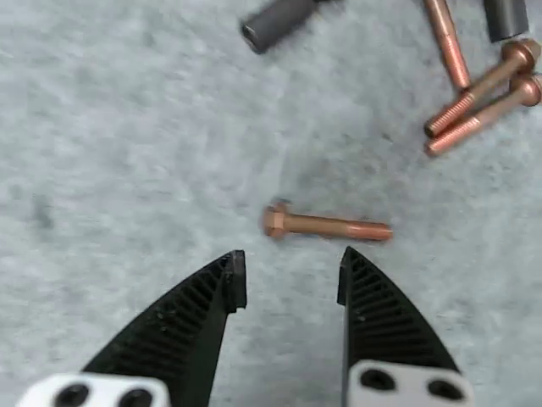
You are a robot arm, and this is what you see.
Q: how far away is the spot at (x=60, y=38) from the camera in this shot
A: 0.192 m
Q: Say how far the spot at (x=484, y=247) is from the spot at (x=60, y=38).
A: 0.263 m
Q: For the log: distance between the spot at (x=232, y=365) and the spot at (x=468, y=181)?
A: 0.175 m
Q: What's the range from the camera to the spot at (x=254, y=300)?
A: 0.217 m
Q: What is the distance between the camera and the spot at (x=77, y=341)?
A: 0.204 m
